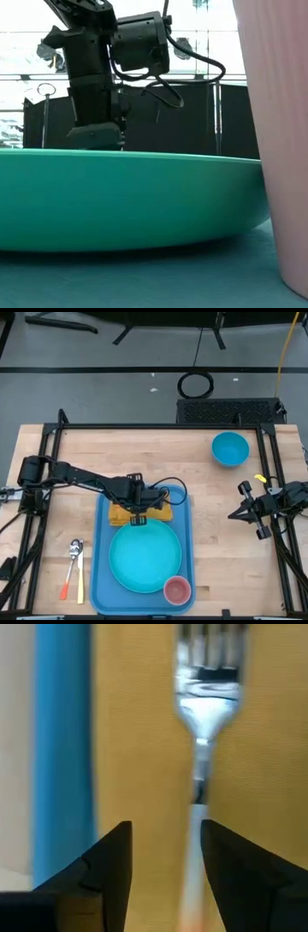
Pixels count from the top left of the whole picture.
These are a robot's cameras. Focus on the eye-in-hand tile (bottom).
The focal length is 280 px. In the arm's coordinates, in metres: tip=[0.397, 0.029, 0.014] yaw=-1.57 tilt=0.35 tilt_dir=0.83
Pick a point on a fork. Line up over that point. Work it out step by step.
Fork: pixel (206, 705)
Going straight down, the gripper lands at: (170, 819)
Gap right in the picture ≈ 0.015 m
Gap up in the picture ≈ 0.049 m
Picture right, in the arm's axes = (cos(yaw), sin(yaw)) = (cos(-1.57), sin(-1.57)) = (0.001, -1.000)
Picture up, in the arm's axes = (-sin(yaw), cos(yaw)) = (1.000, 0.001)
Move = gap right × picture right + gap up × picture up = 0.015 × (0.001, -1.000) + 0.049 × (1.000, 0.001) = (0.049, -0.015) m
Goal = tip + move = (0.397, 0.029) + (0.049, -0.015) = (0.446, 0.014) m
Length of the move = √(0.049² + (-0.015)²) = 0.051 m
Already lined up (within 0.02 m)? 0.051 ≥ 0.02, so no
